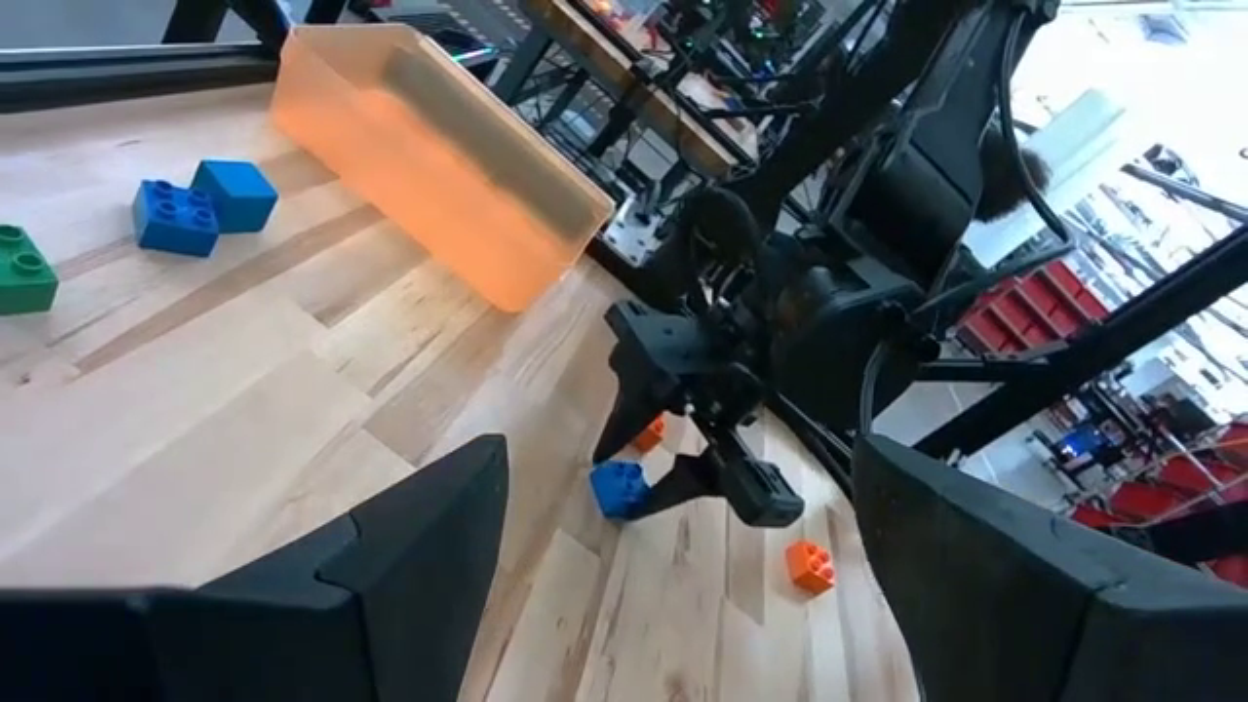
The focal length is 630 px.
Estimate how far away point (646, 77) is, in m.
1.591
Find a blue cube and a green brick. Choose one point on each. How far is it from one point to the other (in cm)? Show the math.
Blue cube: pixel (617, 480), depth ~ 42.4 cm
Green brick: pixel (28, 275), depth ~ 25.3 cm
Offset across the image ~ 26.1 cm
Depth offset = 42.4 - 25.3 = 17.1 cm
Distance = sqrt(offset across the image**2 + depth offset**2) = sqrt(26.1**2 + 17.1**2) = 31.2 cm
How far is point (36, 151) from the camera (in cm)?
31.3
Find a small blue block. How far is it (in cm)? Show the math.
Pixel: (240, 192)
Edges: (214, 206), (262, 175)
Apparent span = sqrt((262 - 214)**2 + (206 - 175)**2) = 57 px
Actual span ~ 3.3 cm
Depth = focal length * actual span / apparent span = 630 * 3.3 / 57 = 36.5 cm
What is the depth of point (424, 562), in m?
0.071
